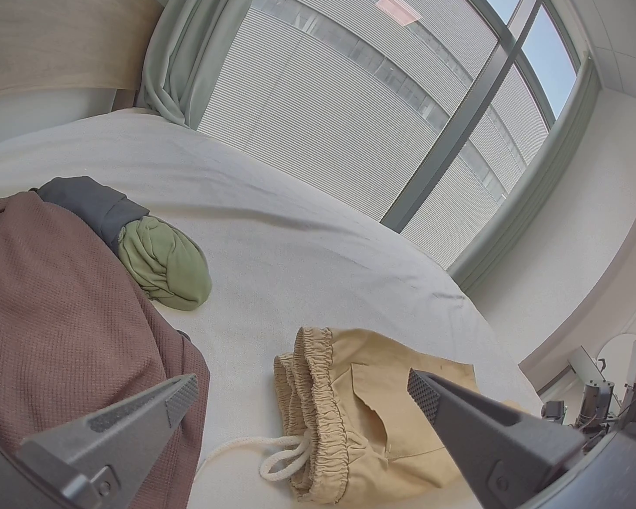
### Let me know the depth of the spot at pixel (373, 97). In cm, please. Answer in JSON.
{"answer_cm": 107.4}

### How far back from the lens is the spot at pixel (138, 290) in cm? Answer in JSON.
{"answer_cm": 18.2}

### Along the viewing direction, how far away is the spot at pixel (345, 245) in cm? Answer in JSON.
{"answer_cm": 65.4}

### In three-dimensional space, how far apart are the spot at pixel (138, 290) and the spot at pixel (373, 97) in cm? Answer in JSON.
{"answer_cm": 134.7}

